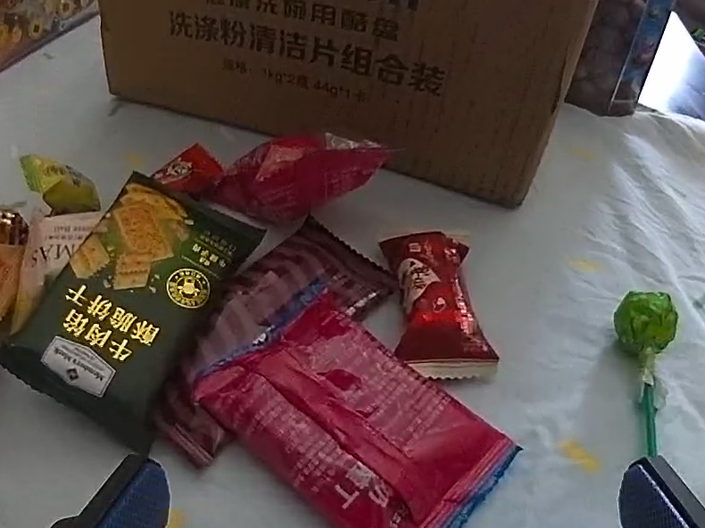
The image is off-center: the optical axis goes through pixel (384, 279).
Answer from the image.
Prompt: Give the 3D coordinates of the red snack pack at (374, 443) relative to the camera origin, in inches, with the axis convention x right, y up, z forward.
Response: [-0.2, -1.5, 5.6]

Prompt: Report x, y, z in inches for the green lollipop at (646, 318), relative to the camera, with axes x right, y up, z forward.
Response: [3.6, -0.3, 7.2]

